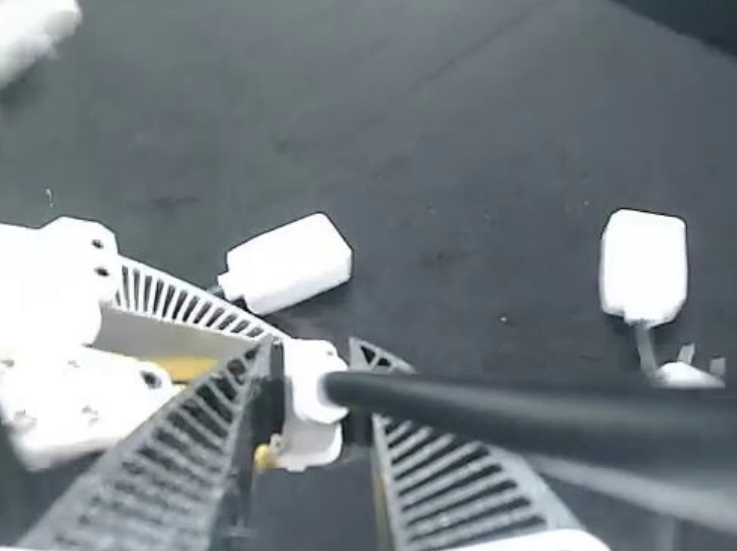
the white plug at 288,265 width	33 mm
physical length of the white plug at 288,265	57 mm
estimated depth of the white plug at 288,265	292 mm
